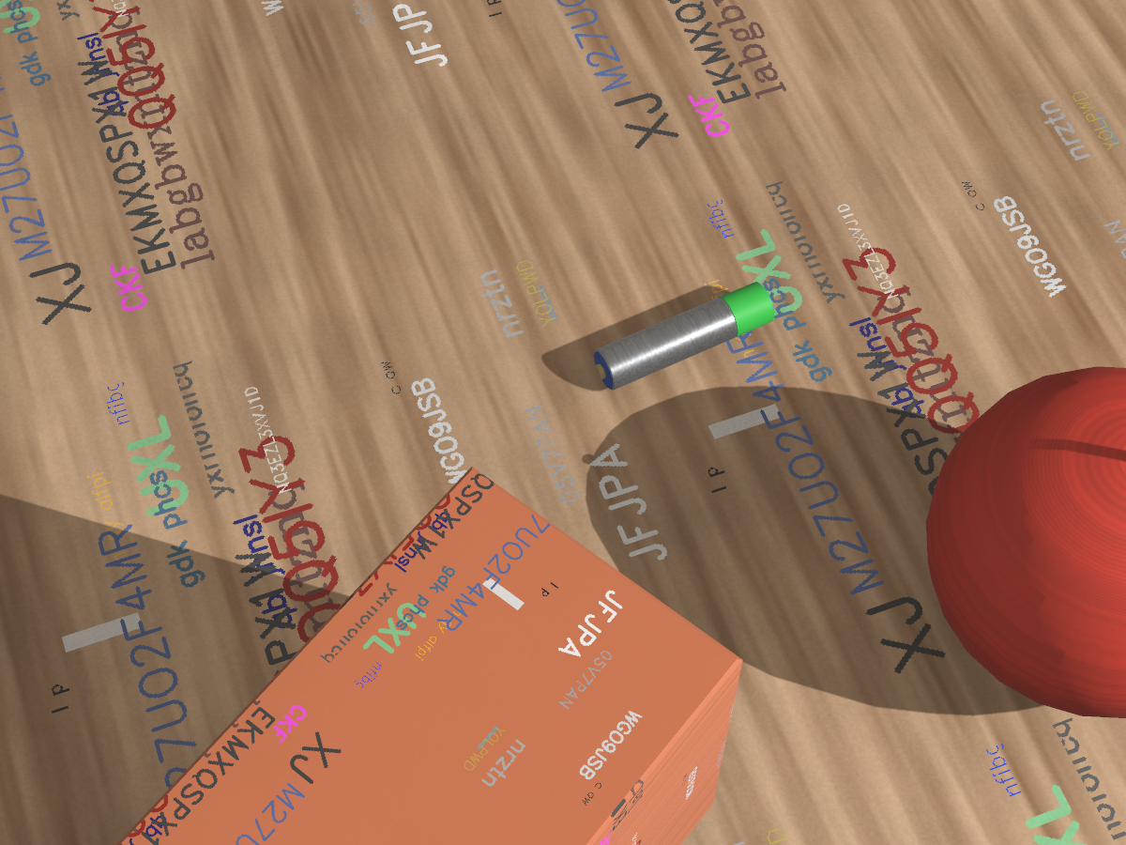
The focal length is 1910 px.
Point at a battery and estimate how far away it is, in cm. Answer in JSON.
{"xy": [683, 335], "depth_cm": 45.2}
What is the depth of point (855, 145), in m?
0.494
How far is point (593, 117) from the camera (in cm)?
49.8
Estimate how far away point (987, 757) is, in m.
0.410
